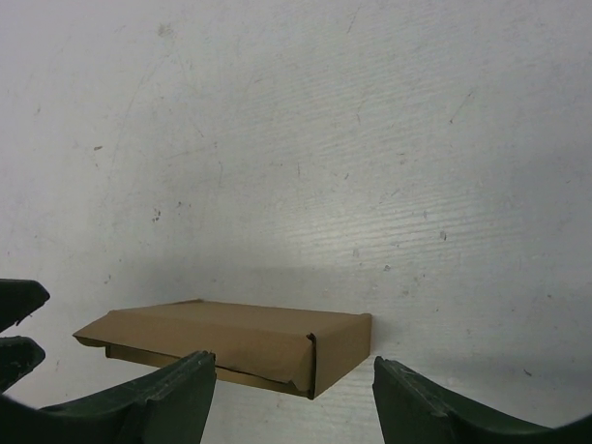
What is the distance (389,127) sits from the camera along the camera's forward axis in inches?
9.15

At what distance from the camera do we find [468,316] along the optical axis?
0.663 ft

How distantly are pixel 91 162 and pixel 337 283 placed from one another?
27.1 centimetres

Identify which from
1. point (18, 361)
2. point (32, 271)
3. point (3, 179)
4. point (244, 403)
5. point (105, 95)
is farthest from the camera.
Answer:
point (3, 179)

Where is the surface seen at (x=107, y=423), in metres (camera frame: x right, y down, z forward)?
(-0.034, 0.036, 0.068)

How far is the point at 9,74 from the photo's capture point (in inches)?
17.76

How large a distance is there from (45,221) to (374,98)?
347mm

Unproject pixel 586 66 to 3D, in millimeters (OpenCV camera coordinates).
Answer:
(146, -78, 189)

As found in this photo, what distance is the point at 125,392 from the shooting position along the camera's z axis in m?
0.086

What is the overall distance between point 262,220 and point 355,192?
0.069 metres

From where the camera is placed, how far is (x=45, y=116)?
405mm

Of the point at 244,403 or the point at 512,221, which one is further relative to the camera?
the point at 244,403

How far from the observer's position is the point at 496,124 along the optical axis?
20.5 centimetres

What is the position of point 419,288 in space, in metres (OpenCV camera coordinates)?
(0.070, 0.038, 0.215)

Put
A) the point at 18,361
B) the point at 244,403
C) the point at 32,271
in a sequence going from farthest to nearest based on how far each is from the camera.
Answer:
the point at 32,271
the point at 244,403
the point at 18,361

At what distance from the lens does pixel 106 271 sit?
33.4 centimetres

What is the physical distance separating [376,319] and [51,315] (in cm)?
31.8

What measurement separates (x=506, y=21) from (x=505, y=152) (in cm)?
7.4

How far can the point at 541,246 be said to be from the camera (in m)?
0.190

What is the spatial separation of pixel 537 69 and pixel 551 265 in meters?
0.103

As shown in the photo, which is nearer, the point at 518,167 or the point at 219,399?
the point at 518,167

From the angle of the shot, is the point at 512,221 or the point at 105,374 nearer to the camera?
the point at 512,221

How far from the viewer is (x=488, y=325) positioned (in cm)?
19.8
